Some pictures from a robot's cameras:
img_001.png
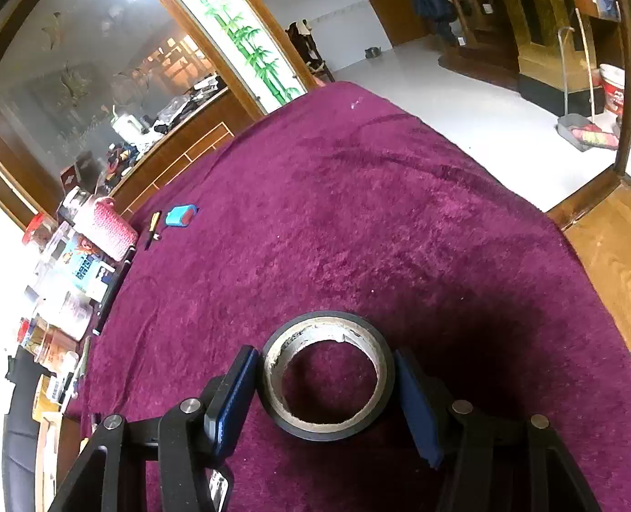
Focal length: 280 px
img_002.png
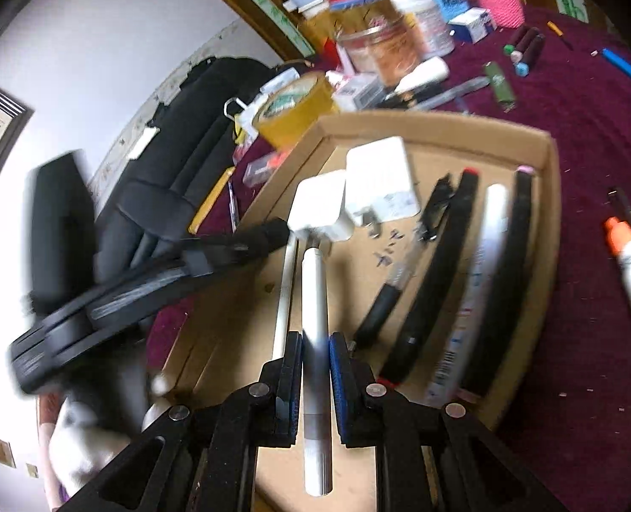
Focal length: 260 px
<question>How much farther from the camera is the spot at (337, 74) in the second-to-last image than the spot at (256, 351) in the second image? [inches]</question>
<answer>128.5 in</answer>
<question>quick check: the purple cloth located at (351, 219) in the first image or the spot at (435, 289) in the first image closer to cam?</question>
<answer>The spot at (435, 289) in the first image</answer>
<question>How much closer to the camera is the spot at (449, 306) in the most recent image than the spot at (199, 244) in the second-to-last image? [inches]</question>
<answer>7.4 in</answer>
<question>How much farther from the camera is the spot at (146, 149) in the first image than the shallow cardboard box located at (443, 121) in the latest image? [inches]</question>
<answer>33.0 in</answer>
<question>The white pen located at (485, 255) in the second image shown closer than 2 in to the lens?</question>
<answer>No</answer>
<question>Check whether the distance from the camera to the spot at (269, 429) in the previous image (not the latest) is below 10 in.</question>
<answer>Yes</answer>
